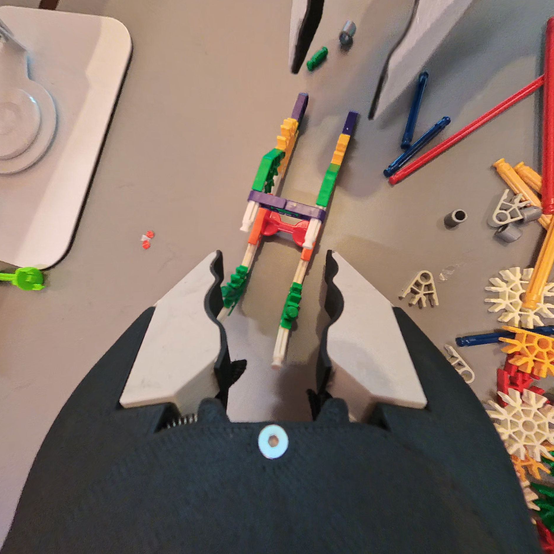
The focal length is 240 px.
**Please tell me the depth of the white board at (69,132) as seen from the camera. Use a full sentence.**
Seen from the camera, the white board at (69,132) lies at a depth of 20.1 centimetres.

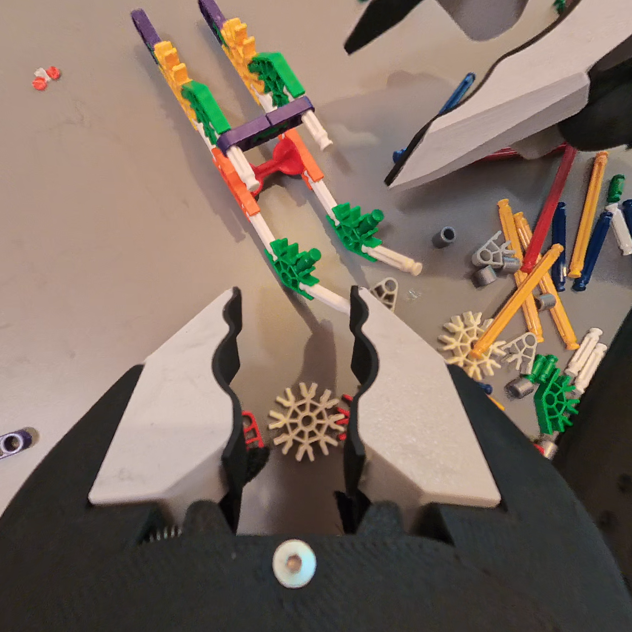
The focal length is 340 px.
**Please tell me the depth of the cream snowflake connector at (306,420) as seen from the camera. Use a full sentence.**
Seen from the camera, the cream snowflake connector at (306,420) lies at a depth of 17.3 centimetres.

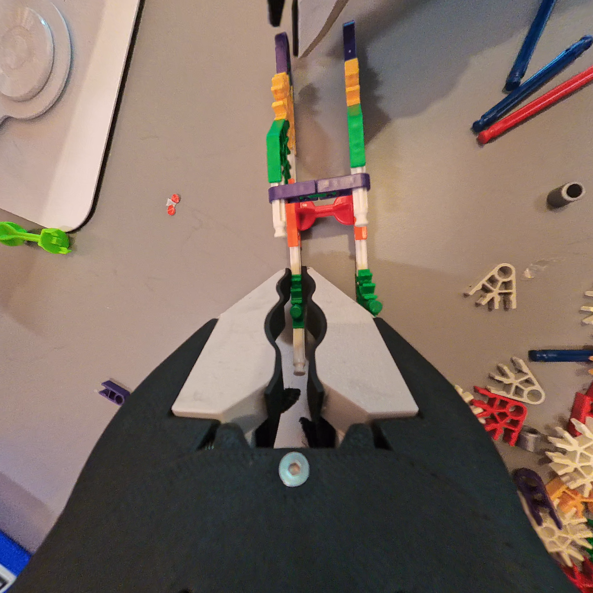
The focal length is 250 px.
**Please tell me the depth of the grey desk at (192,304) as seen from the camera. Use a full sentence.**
Seen from the camera, the grey desk at (192,304) lies at a depth of 17.5 centimetres.

